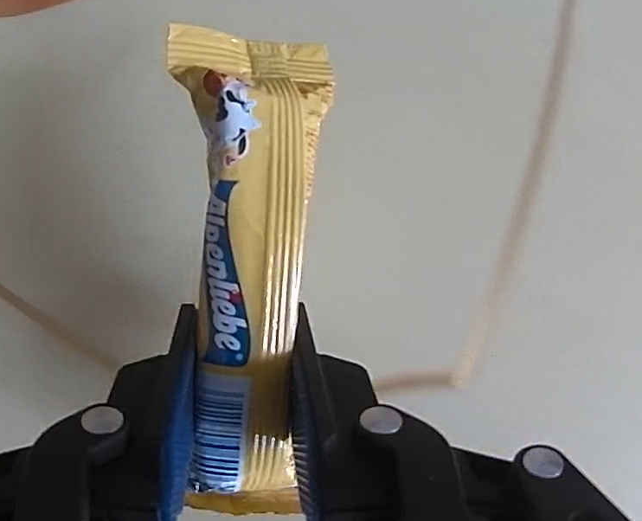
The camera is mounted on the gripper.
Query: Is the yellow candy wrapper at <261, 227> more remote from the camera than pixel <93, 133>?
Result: No
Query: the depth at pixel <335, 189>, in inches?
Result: 6.3 in
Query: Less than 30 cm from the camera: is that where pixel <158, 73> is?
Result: Yes
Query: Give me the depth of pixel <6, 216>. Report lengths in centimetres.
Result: 14.9 cm
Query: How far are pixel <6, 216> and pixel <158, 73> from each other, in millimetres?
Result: 70 mm
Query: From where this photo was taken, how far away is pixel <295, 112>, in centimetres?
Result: 10.7 cm
